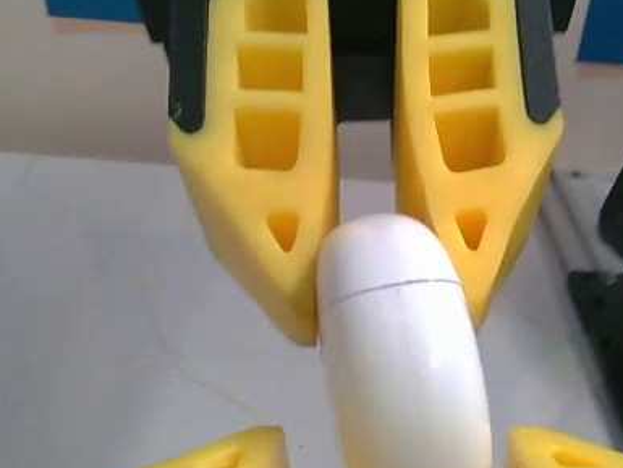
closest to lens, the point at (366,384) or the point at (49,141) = The point at (366,384)
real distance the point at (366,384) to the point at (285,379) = 0.349 meters
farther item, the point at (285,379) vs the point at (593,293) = The point at (593,293)
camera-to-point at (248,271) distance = 0.104 meters
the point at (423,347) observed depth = 0.077 meters
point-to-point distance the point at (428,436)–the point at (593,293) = 0.458 meters
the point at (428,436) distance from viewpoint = 0.076 meters
